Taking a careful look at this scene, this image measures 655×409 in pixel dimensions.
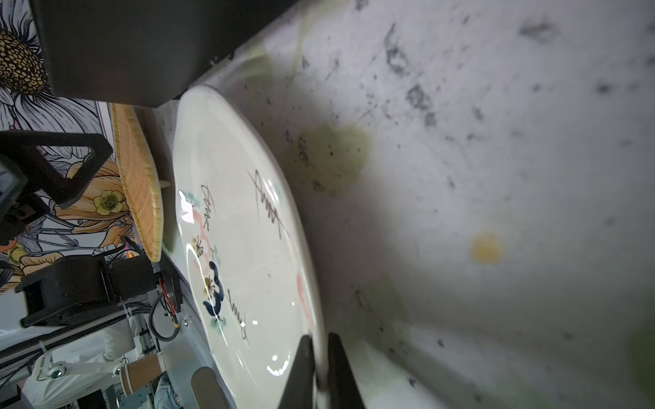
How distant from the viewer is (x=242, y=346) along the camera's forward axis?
17.9cm

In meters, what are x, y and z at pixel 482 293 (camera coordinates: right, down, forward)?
(0.048, 0.021, 0.067)

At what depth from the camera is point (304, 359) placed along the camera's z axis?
78mm

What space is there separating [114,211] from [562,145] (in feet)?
2.674

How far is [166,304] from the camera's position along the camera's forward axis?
1.259ft

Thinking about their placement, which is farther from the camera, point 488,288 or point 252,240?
point 252,240

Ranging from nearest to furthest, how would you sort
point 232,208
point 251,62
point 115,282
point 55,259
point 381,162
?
point 381,162 → point 251,62 → point 232,208 → point 115,282 → point 55,259

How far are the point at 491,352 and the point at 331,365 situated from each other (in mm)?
49

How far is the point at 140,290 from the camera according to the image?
14.40 inches

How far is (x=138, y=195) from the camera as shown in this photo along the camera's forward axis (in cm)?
34.1

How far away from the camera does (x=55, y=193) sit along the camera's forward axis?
0.200 m

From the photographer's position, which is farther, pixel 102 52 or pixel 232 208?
pixel 232 208

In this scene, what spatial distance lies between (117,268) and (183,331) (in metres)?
0.146

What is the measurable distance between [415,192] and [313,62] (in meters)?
0.063

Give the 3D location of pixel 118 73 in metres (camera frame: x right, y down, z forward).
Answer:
(-0.099, -0.066, 0.112)

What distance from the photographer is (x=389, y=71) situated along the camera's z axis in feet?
0.238

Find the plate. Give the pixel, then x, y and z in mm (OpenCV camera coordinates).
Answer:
(241, 247), at (-52, 19, 150)

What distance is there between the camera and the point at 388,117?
75 mm
